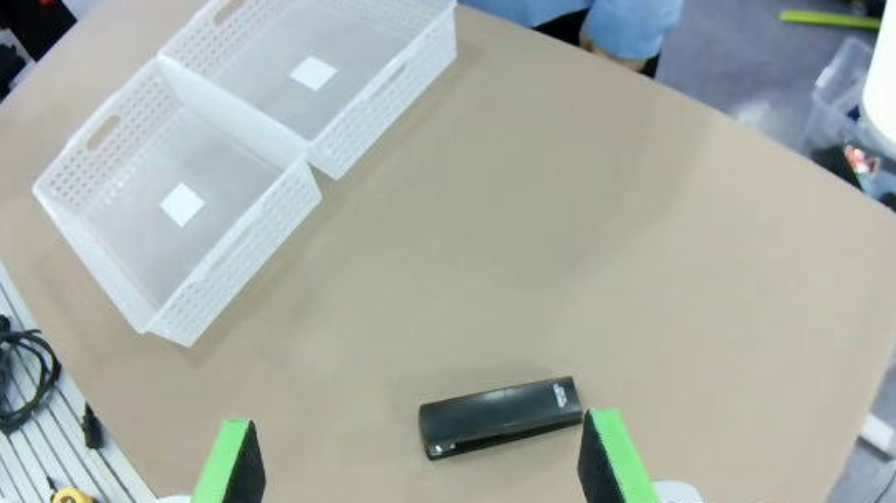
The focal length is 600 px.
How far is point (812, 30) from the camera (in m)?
1.63
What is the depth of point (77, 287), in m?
0.60
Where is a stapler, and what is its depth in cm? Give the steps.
Location: (504, 416)
Opposite edges: (419, 434), (578, 402)
Apparent span = sqrt((578 - 419)^2 + (434 - 402)^2) = 162 px
Real span: about 11.3 cm
Distance from the camera = focal length * real span / apparent span = 600 * 11.3 / 162 = 41.9 cm
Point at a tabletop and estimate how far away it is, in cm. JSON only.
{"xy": [626, 230], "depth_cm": 48.5}
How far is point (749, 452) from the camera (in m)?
0.38
